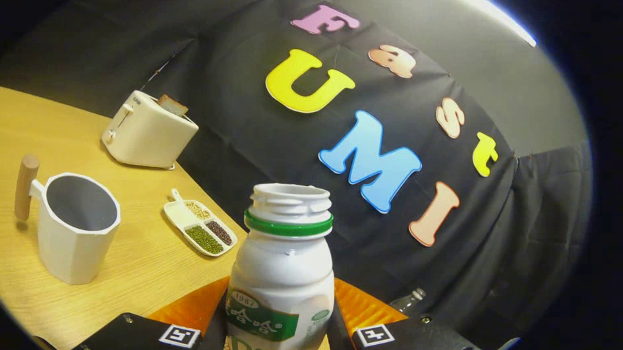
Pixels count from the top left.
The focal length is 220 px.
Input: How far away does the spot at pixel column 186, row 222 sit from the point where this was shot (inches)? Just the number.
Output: 13.7
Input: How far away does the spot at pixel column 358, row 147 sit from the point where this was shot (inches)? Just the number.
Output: 30.6
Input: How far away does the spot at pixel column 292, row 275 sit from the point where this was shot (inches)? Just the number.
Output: 3.1
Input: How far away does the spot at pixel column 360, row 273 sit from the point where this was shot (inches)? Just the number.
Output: 28.7
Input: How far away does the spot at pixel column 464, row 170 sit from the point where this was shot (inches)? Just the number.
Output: 31.8
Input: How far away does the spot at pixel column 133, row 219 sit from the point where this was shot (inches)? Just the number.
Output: 9.9
